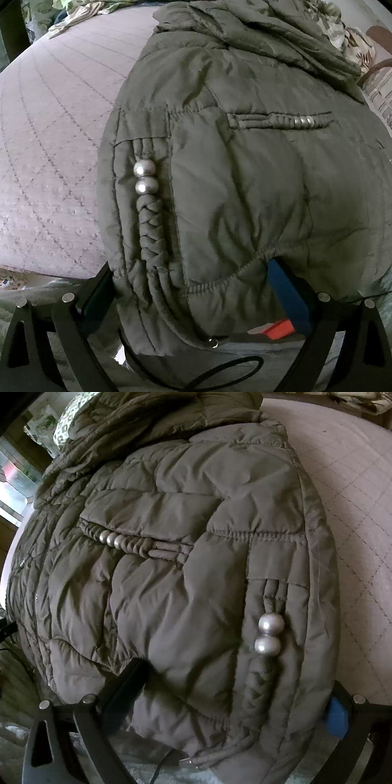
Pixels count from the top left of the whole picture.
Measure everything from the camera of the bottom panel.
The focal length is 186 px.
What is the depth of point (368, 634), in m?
0.101
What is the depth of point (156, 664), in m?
0.089
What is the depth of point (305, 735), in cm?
6.5
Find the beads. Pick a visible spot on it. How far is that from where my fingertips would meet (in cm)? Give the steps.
Where the fingertips would meet: at (223, 654), depth ≈ 12.9 cm
Beads: at (268, 635), depth ≈ 7.7 cm
Forward = object depth − fingertip depth = 7.7 − 12.9 = -5.2 cm
Right of the fingertips ≈ 1.9 cm
Down from the fingertips ≈ -2.3 cm
Distance = √(forward² + right² + down²) = √((-5.2)² + 1.9² + (-2.3)²) = 6.0 cm
